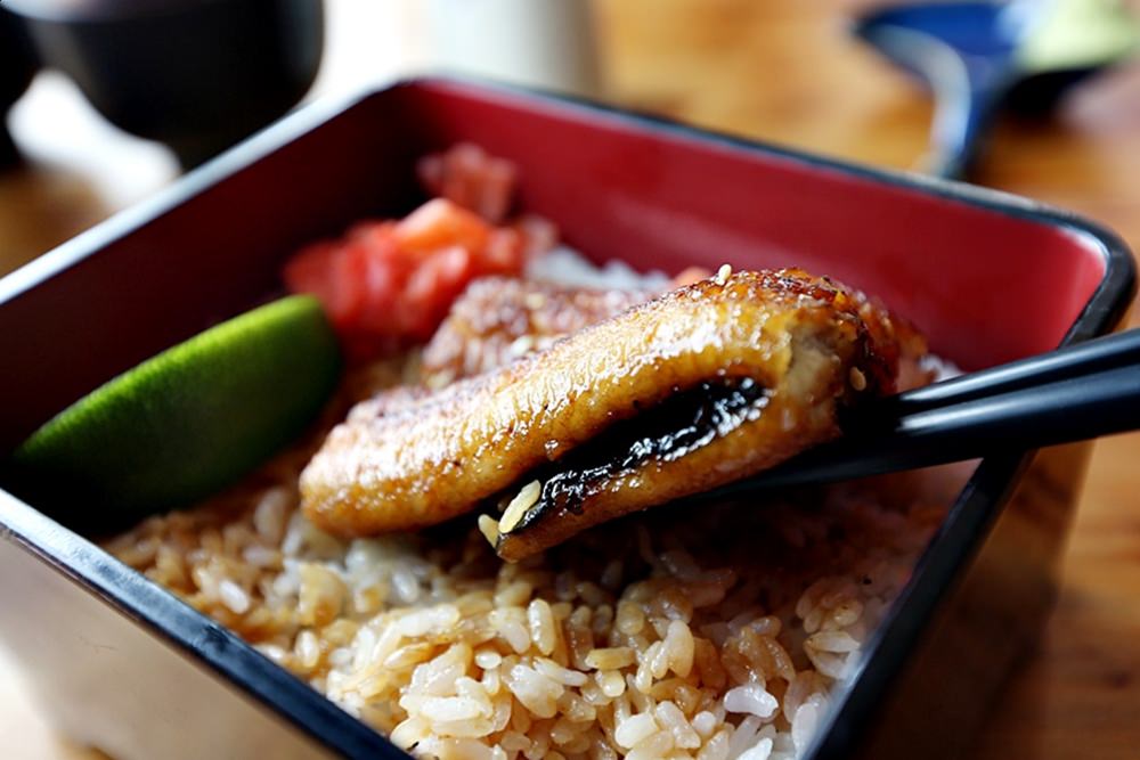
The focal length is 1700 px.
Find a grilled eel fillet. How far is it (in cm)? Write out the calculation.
Location: (611, 416)
Edge pixels: (306, 507), (894, 329)
Apparent span = √((894 - 306)² + (507 - 329)²) = 614 px
Physical span ≈ 7.6 cm
Distance = focal length × physical span / apparent span = 1700 × 7.6 / 614 = 21.0 cm
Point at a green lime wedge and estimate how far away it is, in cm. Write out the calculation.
Location: (185, 417)
Edge pixels: (30, 499), (335, 340)
Apparent span = √((335 - 30)² + (499 - 340)²) = 344 px
Physical span ≈ 5.6 cm
Distance = focal length × physical span / apparent span = 1700 × 5.6 / 344 = 27.7 cm
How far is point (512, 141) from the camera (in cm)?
33.7
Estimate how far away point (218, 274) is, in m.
0.317
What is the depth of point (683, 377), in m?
0.202
